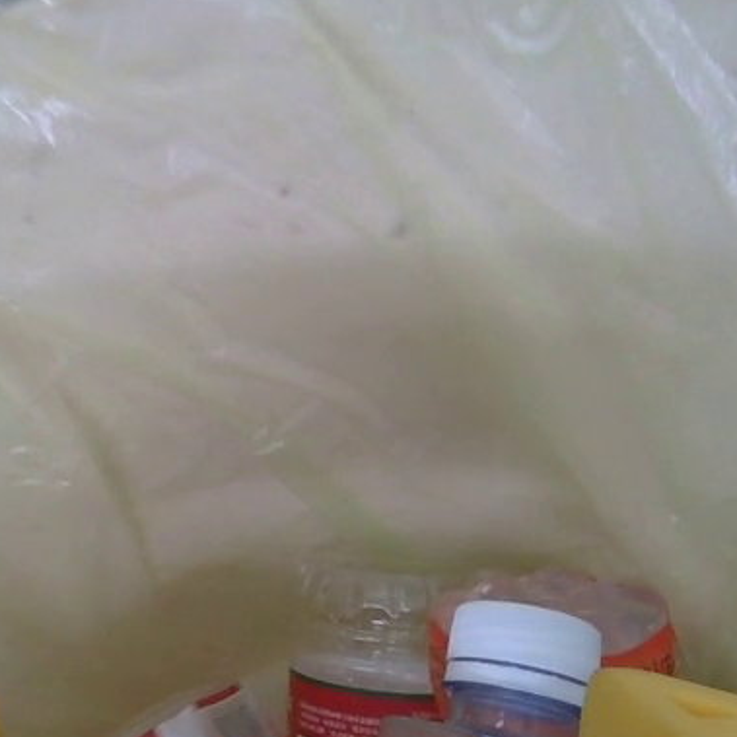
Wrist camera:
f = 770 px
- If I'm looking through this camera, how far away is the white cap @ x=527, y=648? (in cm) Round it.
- roughly 16 cm
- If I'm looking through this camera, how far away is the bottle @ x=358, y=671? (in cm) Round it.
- roughly 24 cm
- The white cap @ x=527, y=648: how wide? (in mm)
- roughly 17 mm
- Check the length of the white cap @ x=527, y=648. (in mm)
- roughly 33 mm
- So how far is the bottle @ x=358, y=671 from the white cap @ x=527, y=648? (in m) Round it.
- roughly 0.09 m
